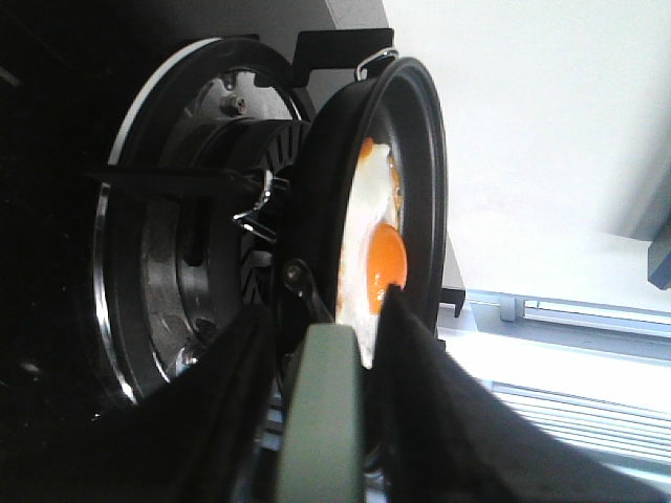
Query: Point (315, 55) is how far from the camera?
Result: 250 mm.
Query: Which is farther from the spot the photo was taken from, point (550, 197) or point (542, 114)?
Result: Point (550, 197).
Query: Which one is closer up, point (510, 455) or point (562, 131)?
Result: Point (510, 455).
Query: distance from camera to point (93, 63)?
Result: 165 mm.
